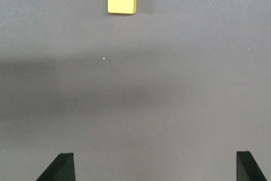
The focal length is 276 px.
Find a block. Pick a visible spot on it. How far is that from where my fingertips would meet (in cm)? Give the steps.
Where the fingertips would meet: pixel (155, 157), depth ≈ 16.4 cm
Block: pixel (121, 0), depth ≈ 52.2 cm
Forward = object depth - fingertip depth = 52.2 - 16.4 = 35.8 cm
Right of the fingertips ≈ -8.9 cm
Down from the fingertips ≈ -16.6 cm
Straight-line distance = √(forward² + right² + down²) = √(35.8² + (-8.9)² + (-16.6)²) = 40.5 cm
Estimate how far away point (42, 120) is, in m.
0.617
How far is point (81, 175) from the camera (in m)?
0.637
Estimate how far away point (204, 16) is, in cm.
57.8
